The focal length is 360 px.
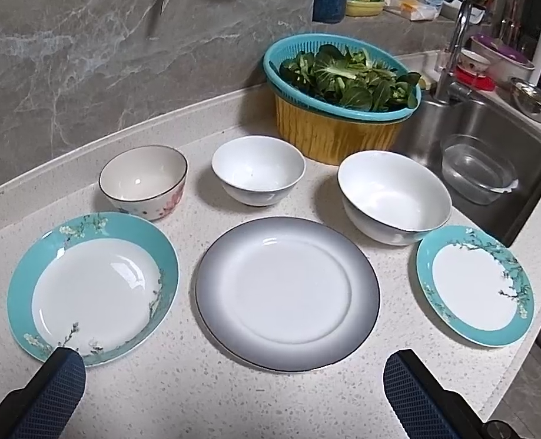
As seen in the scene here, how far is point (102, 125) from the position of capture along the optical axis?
1.546 feet

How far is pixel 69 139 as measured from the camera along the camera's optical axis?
445mm

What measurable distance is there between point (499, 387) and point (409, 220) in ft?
0.846

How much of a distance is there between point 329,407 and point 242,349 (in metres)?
0.101

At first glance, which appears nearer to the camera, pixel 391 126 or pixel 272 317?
pixel 272 317

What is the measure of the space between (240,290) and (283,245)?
0.082m

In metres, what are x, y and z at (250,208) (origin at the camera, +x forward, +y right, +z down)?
(0.483, -0.026, -0.014)

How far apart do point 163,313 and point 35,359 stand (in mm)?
154

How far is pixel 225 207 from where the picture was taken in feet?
1.580

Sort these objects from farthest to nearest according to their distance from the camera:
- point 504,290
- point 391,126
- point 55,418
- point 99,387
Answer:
point 391,126 → point 504,290 → point 99,387 → point 55,418

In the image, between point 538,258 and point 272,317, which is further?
point 538,258

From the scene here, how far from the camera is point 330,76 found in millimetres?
482

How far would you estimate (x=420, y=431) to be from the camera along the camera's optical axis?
0.081 metres

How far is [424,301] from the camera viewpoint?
1.311 feet

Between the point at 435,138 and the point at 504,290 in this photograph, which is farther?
the point at 435,138

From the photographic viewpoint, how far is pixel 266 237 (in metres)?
0.440

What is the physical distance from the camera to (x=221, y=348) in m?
0.338

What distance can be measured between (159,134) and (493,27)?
1500 mm

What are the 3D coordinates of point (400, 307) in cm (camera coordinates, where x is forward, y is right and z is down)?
(39.2, 15.1, 9.7)

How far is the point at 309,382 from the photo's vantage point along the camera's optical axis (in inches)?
12.63

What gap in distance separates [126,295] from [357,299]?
25.3 cm

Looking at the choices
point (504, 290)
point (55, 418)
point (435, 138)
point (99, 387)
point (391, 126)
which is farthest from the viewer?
point (435, 138)

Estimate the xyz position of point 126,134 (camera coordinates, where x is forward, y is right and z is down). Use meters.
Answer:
(0.497, -0.208, -0.129)
